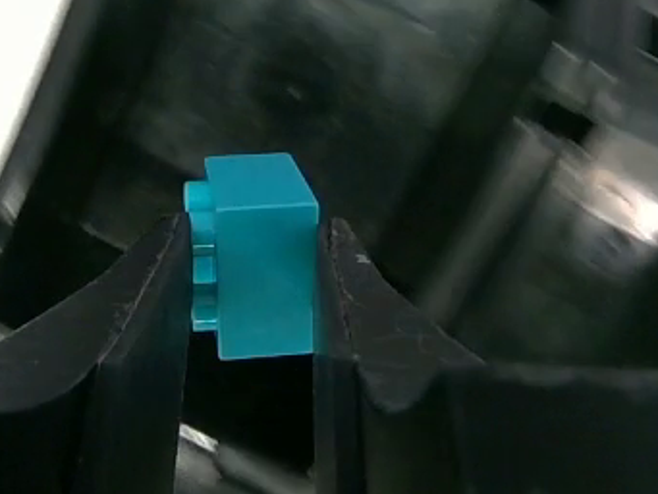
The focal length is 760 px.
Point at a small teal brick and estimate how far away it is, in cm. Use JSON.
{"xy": [253, 211], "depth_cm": 13.8}
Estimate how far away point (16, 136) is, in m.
0.188
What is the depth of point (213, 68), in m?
0.256
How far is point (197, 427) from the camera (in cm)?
20.2
